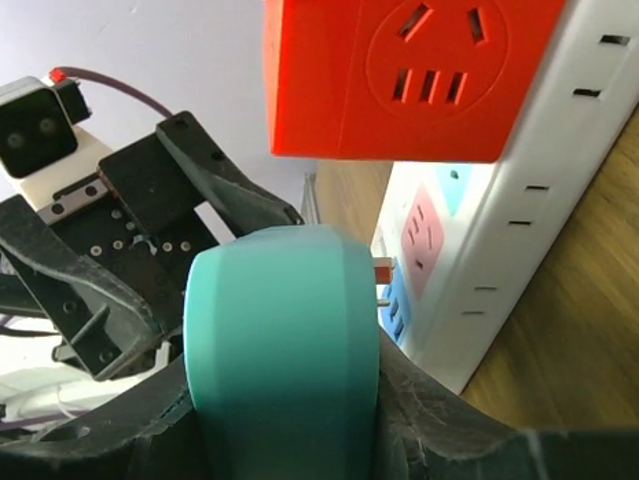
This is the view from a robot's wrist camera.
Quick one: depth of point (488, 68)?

~0.124 m

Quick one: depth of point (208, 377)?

~0.084 m

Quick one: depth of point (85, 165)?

~0.303 m

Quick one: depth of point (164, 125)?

~0.303 m

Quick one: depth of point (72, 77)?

~0.322 m

